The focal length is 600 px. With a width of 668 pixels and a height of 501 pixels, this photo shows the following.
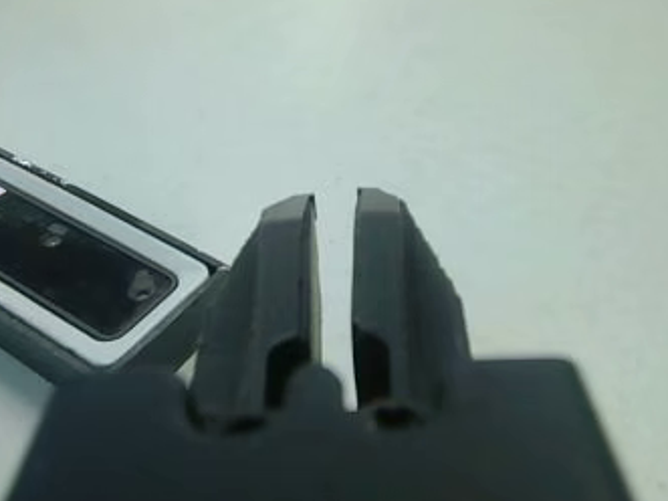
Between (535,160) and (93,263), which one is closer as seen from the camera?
(93,263)

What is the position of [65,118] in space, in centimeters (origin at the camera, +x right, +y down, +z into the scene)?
(-11.5, -5.7, 25.5)

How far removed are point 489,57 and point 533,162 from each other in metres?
0.096

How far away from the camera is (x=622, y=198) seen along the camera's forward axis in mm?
237

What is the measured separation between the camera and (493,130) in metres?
0.269

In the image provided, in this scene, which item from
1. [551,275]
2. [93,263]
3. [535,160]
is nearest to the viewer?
[93,263]

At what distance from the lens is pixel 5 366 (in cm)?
16.5

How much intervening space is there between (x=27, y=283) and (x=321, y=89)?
0.169m

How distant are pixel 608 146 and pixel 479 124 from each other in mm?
57

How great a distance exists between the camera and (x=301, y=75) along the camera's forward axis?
295 millimetres

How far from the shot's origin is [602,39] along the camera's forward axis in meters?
0.344

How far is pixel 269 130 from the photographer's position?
25.8 cm

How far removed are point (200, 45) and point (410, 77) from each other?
0.112 metres

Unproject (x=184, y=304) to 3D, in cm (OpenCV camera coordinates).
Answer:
(-4.0, 1.4, 16.0)

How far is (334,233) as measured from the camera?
0.694 ft

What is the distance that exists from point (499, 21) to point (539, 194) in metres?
0.168

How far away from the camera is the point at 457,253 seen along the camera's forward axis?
208 millimetres

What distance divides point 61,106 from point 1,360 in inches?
5.34

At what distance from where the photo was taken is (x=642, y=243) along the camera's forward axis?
0.218 meters

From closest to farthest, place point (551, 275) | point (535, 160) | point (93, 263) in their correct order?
point (93, 263) < point (551, 275) < point (535, 160)

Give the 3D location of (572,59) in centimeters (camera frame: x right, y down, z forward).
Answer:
(13.0, -10.4, 32.4)
